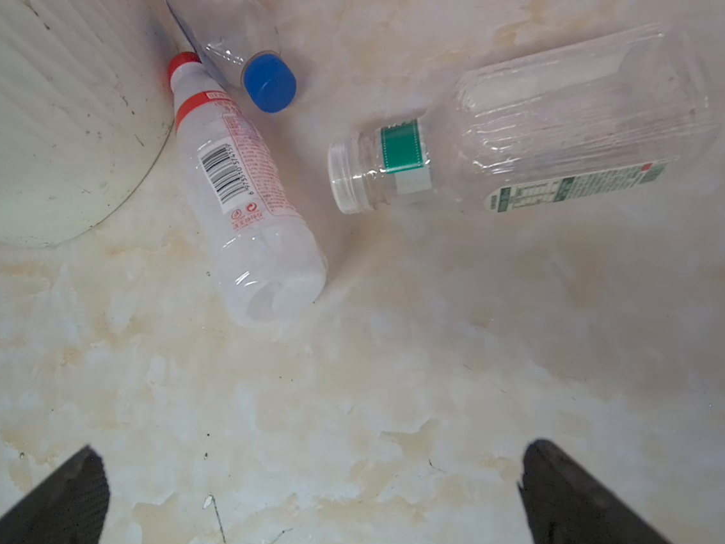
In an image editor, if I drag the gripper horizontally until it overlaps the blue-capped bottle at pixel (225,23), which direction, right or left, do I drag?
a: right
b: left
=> b
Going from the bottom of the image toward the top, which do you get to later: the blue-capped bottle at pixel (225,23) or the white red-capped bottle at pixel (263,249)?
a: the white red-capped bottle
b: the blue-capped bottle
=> b
